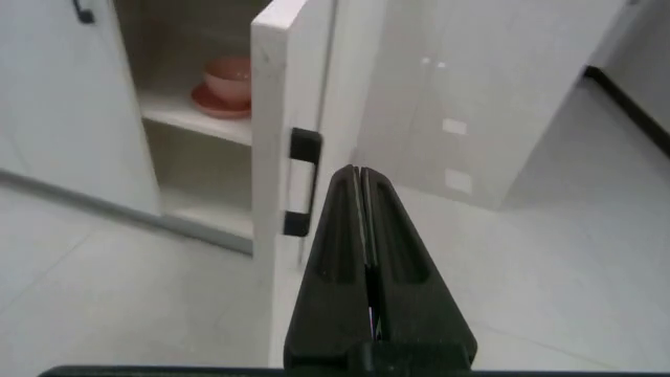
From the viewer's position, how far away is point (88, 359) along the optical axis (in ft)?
2.30

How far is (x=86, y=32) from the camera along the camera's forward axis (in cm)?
61.3

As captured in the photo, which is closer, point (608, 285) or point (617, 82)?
point (608, 285)

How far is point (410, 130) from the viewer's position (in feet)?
4.08

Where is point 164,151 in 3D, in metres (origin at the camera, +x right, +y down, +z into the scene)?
(-0.541, -0.120, 1.075)

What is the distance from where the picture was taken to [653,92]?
210.5cm

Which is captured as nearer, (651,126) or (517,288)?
(517,288)

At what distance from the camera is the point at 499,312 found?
38.91 inches

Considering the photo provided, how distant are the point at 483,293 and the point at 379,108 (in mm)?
695

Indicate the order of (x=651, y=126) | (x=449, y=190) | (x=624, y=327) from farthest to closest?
1. (x=651, y=126)
2. (x=449, y=190)
3. (x=624, y=327)

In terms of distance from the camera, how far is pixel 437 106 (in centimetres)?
116.9

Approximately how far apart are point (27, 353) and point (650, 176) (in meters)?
2.52

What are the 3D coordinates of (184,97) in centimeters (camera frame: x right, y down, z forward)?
(-35.1, -21.2, 79.0)

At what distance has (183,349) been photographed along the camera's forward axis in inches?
29.87

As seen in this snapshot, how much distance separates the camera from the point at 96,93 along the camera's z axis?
689mm

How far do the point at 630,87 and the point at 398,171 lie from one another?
2.13 m

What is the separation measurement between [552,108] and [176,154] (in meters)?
1.19

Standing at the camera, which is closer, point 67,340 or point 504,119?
point 67,340

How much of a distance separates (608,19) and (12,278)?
1667mm

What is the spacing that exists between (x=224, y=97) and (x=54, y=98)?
1.189 ft

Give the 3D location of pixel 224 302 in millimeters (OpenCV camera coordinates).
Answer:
(-282, 284, 862)

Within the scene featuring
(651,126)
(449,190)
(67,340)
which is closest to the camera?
(67,340)

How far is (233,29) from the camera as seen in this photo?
3.314 ft
